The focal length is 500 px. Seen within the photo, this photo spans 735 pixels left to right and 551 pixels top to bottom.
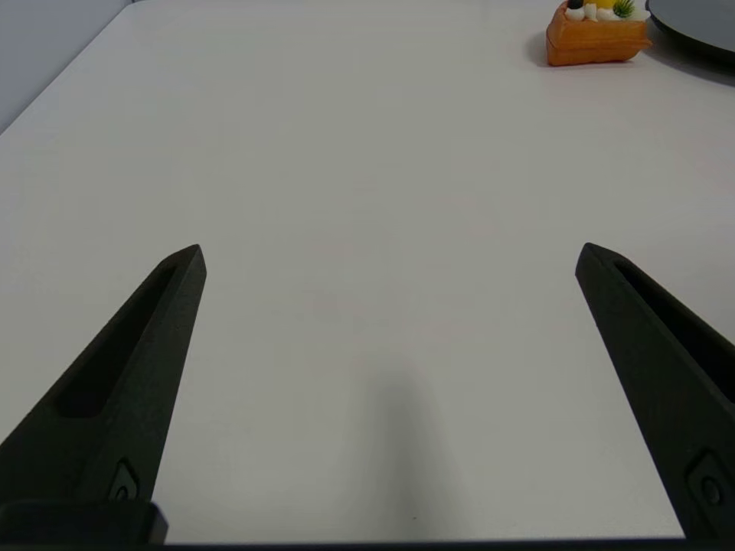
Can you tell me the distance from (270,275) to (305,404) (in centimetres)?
7.8

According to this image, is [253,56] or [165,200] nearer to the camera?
[165,200]

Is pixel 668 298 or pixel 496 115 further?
pixel 496 115

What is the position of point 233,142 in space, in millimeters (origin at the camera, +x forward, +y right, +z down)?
(343, -94, -92)

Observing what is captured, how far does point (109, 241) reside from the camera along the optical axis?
0.875 feet

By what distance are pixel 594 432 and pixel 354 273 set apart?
0.419 ft

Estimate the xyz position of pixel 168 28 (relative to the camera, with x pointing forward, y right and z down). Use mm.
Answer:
(516, -209, -260)

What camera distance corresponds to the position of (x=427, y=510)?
169 millimetres

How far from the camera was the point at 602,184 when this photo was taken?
305 mm

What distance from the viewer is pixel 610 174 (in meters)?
0.313

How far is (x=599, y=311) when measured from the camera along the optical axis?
0.368ft

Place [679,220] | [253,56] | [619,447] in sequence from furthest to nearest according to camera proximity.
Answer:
[253,56], [679,220], [619,447]

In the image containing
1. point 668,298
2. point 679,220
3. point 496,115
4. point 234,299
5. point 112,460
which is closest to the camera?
point 112,460

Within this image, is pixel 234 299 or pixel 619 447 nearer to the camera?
pixel 619 447

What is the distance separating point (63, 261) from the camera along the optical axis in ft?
0.838

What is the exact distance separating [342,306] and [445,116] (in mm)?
200

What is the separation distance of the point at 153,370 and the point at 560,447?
15.6cm

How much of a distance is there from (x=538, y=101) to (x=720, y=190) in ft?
0.471

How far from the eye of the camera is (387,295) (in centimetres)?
23.9

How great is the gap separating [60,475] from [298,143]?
0.990 feet

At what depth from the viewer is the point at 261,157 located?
329mm

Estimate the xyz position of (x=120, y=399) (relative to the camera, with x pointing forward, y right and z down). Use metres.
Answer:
(0.074, -0.038, 0.019)

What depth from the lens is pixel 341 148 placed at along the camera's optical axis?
33.7cm
